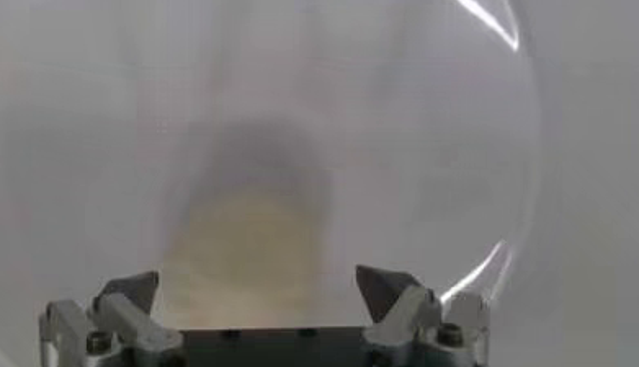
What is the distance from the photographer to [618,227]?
0.344m

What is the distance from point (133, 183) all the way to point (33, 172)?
50 mm

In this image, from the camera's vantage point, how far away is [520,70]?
0.322 metres

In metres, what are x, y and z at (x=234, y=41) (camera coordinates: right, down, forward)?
(-0.046, -0.077, 0.287)

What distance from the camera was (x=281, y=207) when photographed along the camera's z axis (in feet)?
0.963

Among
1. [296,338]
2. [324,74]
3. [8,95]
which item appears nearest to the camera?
[296,338]

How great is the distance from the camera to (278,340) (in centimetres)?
15.9

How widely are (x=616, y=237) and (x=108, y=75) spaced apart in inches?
12.02

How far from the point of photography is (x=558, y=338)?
1.096ft

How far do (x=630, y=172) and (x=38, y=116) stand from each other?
1.108ft

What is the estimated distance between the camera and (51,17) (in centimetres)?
25.8

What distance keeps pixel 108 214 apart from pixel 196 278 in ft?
0.187

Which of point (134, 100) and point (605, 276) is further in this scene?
point (605, 276)

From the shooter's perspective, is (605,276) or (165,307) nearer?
(165,307)

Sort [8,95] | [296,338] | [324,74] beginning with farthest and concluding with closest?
[324,74], [8,95], [296,338]

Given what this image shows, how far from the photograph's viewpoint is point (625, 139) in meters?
0.346

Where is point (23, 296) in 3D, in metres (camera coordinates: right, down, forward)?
(-0.149, 0.057, 0.257)

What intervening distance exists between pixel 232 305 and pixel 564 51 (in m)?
0.242

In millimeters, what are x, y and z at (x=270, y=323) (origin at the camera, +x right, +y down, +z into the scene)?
(-27, 75, 292)

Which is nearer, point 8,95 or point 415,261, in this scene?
point 8,95

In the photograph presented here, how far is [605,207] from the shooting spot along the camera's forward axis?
0.343m

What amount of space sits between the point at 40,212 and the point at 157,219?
6.0 centimetres

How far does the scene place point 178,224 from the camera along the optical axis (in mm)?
280
